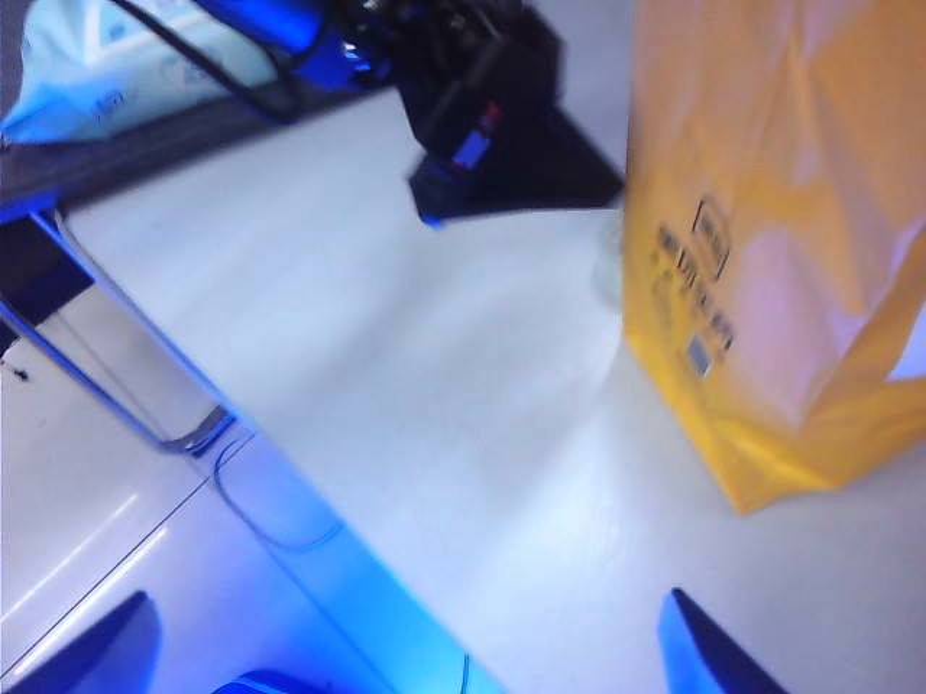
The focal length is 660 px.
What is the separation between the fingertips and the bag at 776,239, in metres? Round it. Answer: Around 0.12 meters, I'd say.
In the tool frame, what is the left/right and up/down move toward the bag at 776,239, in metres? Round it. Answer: You'd move 0.08 meters to the right and 0.02 meters up.
